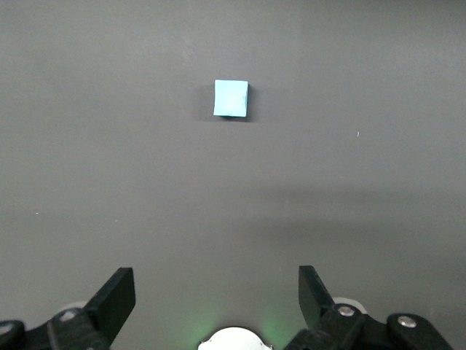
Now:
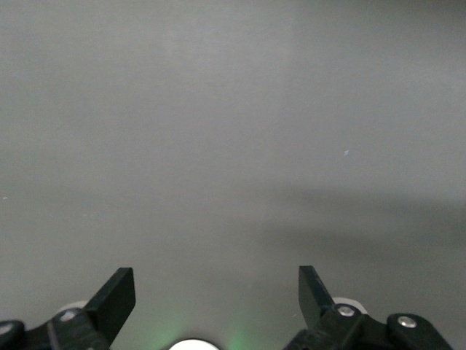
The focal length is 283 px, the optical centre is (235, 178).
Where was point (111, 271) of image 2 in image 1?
[146, 272]
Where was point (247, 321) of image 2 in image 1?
[281, 304]
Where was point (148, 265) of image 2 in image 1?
[181, 261]
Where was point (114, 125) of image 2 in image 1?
[139, 131]
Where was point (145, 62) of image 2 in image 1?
[165, 69]
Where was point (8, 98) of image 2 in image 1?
[33, 116]
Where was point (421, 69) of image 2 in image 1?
[419, 51]
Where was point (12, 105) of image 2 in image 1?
[38, 122]
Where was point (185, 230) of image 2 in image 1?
[214, 223]
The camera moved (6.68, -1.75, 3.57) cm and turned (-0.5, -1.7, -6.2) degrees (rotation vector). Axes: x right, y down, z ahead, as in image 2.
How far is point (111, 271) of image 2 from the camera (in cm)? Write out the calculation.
In image 1: (146, 272)
Lens distortion: small
Without the rotation = (146, 272) rotated by (0.5, 1.7, 6.2) degrees = (146, 259)
Disparity in x = 146 − 111 = 35 px
Pixels from centre = 146 − 235 = -89 px
Depth = (focal length × move right − pixels from centre × move ahead) / disparity = (283 × 6.68 − (-89) × 3.57) / 35 = (1890.44 − (-317.73)) / 35 = 2208.17 / 35 = 63.1 cm
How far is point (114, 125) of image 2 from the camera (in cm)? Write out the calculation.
In image 1: (139, 131)
Lens distortion: small
Without the rotation = (139, 131) rotated by (0.5, 1.7, 6.2) degrees = (154, 119)
Disparity in x = 154 − 114 = 40 px
Pixels from centre = 154 − 235 = -81 px
Depth = (focal length × move right − pixels from centre × move ahead) / disparity = (283 × 6.68 − (-81) × 3.57) / 40 = (1890.44 − (-289.17)) / 40 = 2179.61 / 40 = 54.5 cm
